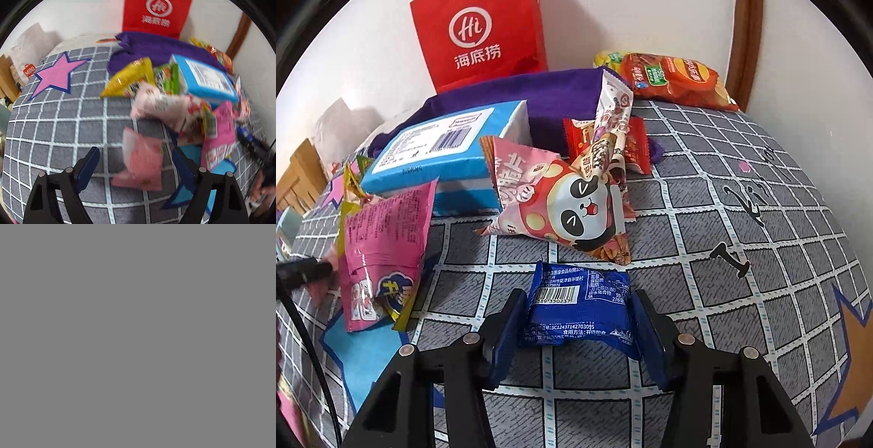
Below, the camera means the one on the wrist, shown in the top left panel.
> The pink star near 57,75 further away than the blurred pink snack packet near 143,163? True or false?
True
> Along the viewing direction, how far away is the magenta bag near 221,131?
107 millimeters
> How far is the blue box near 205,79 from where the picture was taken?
139 millimeters
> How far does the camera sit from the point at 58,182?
50 millimeters
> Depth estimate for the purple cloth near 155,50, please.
264 millimeters
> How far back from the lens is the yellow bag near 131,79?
136 millimeters
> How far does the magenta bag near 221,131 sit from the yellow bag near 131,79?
142 millimeters
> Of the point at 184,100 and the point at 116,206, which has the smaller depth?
The point at 116,206
